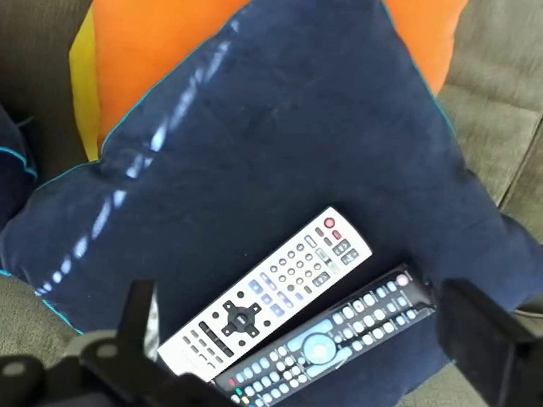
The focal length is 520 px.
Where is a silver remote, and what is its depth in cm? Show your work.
Location: (326, 249)
Edge pixels: (244, 276), (282, 324)
Size in pixels = √((282 − 244)² + (324 − 276)²) = 61 px
Real size ≈ 5.0 cm
Depth = focal length × real size ÷ size in pixels = 520 × 5.0 ÷ 61 = 42.6 cm
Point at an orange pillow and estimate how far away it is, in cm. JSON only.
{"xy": [160, 10], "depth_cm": 48.3}
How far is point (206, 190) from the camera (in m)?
0.41
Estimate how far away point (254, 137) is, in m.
0.40
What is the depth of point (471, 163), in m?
0.77
